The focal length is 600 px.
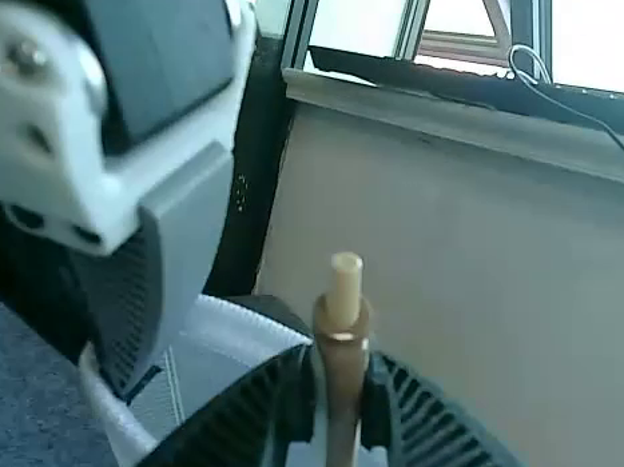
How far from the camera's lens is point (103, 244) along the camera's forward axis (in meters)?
0.088

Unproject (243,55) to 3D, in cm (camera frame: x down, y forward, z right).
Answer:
(-2.9, 10.1, -1.1)

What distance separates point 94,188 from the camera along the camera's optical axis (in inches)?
3.18

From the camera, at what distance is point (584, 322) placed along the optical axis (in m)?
0.430

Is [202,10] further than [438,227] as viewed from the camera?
No

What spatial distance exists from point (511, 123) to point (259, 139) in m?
0.329

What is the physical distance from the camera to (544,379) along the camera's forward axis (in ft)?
1.491

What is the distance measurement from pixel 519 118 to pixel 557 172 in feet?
0.181

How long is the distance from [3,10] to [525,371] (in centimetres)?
46.8

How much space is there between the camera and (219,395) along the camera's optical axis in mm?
109

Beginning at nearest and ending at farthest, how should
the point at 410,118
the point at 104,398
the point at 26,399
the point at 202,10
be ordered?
the point at 202,10 → the point at 104,398 → the point at 26,399 → the point at 410,118

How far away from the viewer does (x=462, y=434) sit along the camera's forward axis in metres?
0.096

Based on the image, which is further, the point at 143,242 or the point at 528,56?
the point at 528,56

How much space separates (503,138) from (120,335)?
0.385 metres

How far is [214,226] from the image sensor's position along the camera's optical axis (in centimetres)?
10.9

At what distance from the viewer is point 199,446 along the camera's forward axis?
0.316 ft

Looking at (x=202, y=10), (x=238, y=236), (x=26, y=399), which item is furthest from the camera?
(x=238, y=236)

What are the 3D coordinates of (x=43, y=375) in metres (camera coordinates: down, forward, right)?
(0.107, 0.472, -0.199)

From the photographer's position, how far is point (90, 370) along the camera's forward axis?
0.125 m

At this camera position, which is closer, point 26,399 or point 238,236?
point 26,399

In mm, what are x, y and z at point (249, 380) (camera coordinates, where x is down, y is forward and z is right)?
(28, 113, -12)

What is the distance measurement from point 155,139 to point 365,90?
486 millimetres

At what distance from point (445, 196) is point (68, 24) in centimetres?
48.0
